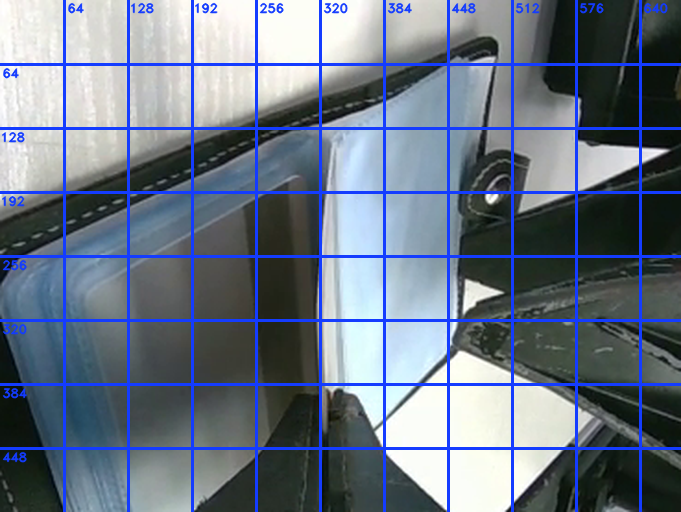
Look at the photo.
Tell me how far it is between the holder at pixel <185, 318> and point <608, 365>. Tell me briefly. ~110 mm
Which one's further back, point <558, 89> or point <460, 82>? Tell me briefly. Point <558, 89>.
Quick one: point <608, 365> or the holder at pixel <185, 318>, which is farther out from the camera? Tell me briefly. It would be point <608, 365>.
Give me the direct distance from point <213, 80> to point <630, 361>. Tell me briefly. It's about 122 mm.
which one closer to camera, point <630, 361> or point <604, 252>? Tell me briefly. Point <630, 361> is the nearer one.
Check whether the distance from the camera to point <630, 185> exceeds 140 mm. Yep.
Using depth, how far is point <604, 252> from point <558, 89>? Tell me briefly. Best guess: 60 mm.
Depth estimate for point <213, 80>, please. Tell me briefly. Around 130 mm.
